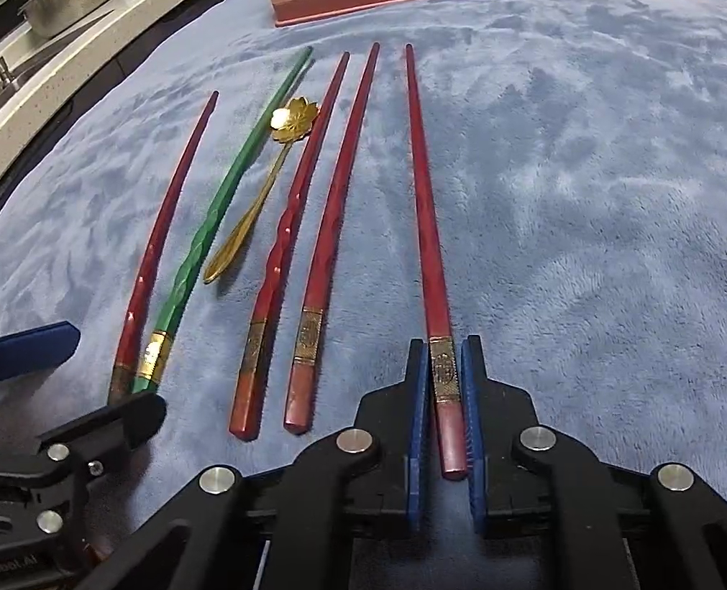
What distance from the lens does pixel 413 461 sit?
7.6 cm

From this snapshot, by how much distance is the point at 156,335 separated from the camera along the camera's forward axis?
16.1cm

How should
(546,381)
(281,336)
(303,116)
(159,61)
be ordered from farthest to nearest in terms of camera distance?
(159,61), (303,116), (281,336), (546,381)

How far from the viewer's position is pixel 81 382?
0.532 feet

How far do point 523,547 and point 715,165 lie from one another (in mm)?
155

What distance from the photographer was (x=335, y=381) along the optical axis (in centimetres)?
13.2

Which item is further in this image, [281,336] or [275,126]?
[275,126]

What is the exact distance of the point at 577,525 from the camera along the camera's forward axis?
2.09 inches

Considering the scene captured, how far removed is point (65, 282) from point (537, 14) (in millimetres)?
327

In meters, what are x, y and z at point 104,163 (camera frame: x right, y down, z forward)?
(-0.184, -0.082, 0.262)

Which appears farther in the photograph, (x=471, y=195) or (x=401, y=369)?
(x=471, y=195)

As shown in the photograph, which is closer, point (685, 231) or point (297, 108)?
point (685, 231)

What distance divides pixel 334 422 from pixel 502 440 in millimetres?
58

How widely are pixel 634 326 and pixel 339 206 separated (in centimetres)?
11.5

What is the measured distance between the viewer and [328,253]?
6.21 inches

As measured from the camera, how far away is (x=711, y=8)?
197 mm

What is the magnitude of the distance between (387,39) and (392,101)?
7.9 cm

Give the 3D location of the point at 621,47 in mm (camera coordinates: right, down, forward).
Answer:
(140, -138, 190)

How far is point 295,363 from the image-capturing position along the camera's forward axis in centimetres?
13.5

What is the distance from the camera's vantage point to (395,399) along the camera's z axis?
0.309ft

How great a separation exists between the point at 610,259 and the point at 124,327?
0.18 metres

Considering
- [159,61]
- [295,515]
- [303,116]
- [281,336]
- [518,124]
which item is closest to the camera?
[295,515]

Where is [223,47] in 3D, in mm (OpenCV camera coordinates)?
(-134, -212, 340)
